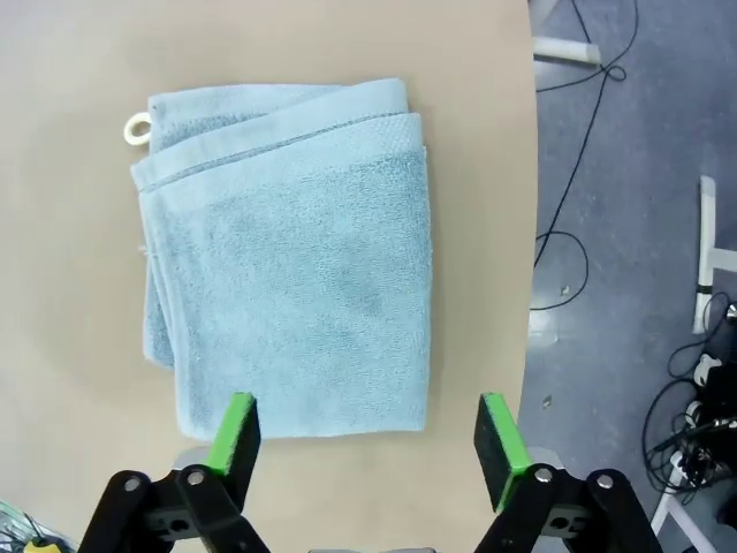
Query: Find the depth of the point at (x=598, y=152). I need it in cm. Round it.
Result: 103 cm.
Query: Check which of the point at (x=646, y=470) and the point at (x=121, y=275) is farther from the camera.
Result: The point at (x=646, y=470).
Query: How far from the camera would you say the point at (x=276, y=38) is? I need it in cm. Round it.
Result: 22 cm.
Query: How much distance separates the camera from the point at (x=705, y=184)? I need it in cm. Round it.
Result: 97 cm.
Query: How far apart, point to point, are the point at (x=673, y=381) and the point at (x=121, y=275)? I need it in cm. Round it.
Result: 149 cm.
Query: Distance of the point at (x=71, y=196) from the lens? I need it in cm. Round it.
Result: 25 cm.
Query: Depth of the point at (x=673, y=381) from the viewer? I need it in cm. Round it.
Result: 110 cm.
